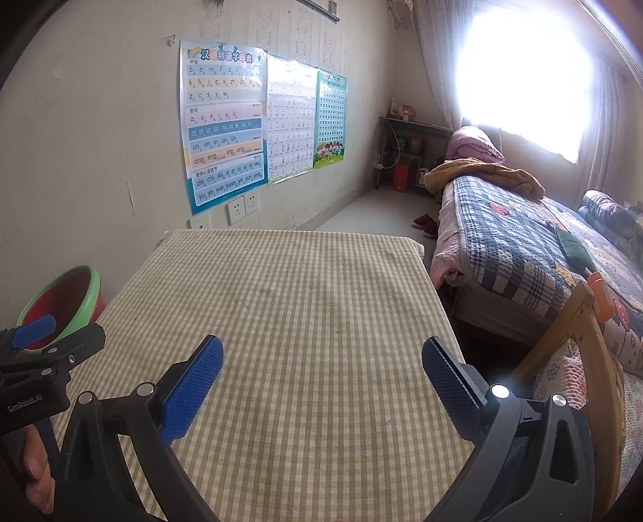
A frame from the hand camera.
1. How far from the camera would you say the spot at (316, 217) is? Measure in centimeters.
About 150.4 centimeters.
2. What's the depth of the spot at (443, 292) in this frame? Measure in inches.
About 19.1 inches.
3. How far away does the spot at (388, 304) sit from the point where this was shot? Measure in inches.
About 13.5 inches.
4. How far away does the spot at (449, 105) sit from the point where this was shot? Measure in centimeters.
About 177.7 centimeters.
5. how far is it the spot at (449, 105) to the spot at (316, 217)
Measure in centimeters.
About 183.2 centimeters.
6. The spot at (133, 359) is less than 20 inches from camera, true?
Yes.
